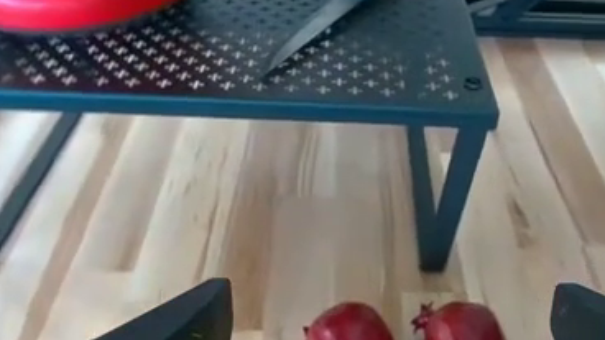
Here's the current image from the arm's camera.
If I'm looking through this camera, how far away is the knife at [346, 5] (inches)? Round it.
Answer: 13 inches
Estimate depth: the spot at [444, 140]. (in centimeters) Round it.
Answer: 46 centimeters
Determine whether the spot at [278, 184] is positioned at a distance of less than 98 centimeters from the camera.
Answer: yes
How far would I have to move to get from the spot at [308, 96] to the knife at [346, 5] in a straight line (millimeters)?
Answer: 91 millimeters
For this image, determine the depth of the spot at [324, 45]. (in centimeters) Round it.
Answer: 31 centimeters
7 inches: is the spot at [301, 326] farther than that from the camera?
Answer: yes
